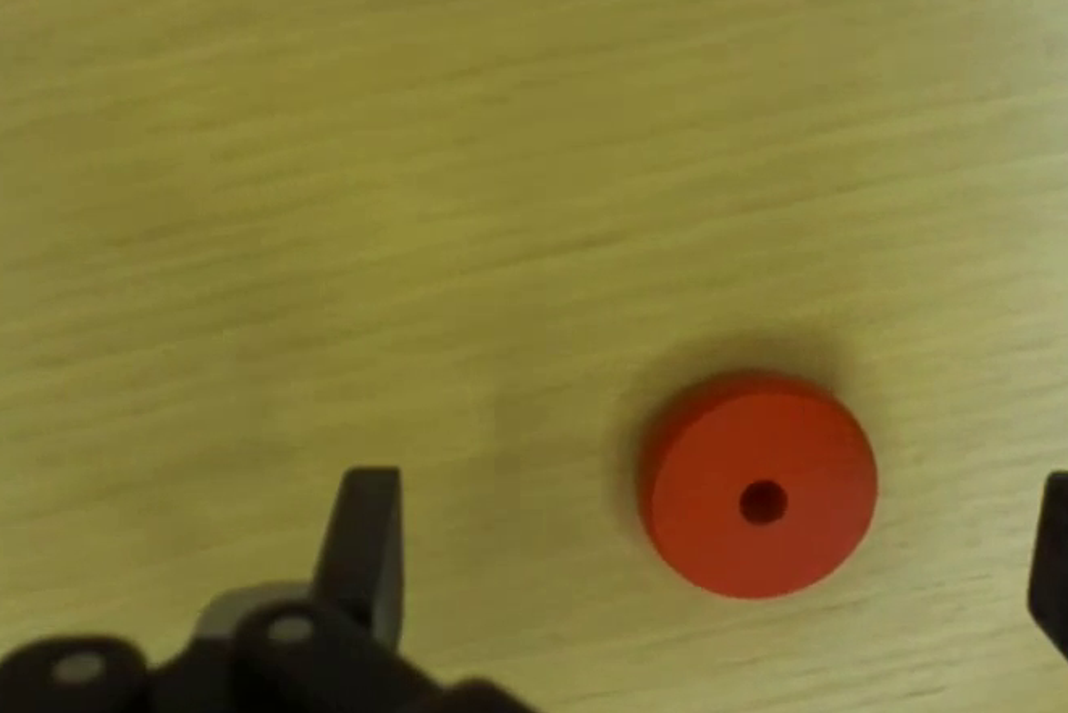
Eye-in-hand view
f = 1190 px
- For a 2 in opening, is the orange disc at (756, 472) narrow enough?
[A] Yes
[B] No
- A
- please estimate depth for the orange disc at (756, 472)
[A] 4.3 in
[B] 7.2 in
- B
